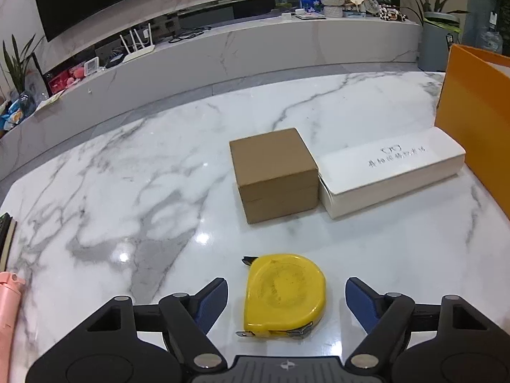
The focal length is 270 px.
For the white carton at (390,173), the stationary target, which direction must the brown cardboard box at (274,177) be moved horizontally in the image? Right.
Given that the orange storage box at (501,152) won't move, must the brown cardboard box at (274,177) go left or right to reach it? Right.
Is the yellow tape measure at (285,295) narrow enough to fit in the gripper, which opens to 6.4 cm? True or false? True.
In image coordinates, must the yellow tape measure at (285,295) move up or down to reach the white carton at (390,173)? Up.
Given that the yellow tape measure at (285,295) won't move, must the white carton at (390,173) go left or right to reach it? Left.
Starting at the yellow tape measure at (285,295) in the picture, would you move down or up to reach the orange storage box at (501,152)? Up.
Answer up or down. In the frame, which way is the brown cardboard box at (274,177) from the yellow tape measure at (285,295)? Up.
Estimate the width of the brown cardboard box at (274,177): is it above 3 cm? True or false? True.
